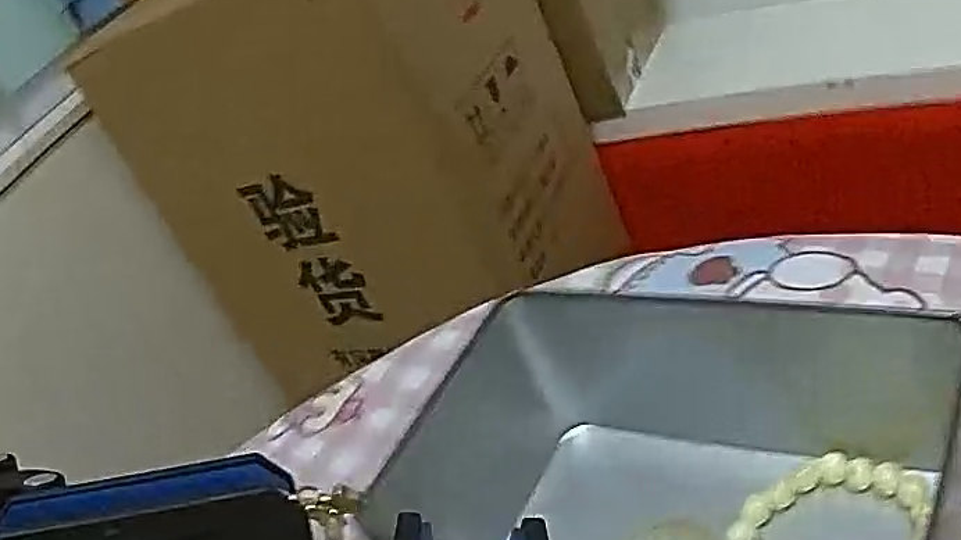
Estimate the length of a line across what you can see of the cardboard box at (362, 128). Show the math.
Physical size ≈ 52.1 cm
Endpoints: (166, 217), (550, 43)
Size in pixels = sqrt((550 - 166)^2 + (217 - 43)^2) = 422 px
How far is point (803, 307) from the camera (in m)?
0.209
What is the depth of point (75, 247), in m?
0.964
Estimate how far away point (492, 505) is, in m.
0.266
